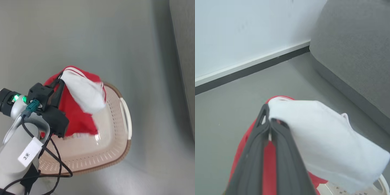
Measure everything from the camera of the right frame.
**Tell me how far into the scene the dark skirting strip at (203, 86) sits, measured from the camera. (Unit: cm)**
44.7

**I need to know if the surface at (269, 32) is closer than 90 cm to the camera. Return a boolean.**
True

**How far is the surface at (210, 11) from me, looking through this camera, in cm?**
32.0

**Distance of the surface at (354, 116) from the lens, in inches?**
20.4

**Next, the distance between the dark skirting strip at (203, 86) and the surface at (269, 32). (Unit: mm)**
320

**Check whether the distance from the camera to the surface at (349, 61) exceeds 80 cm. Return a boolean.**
False

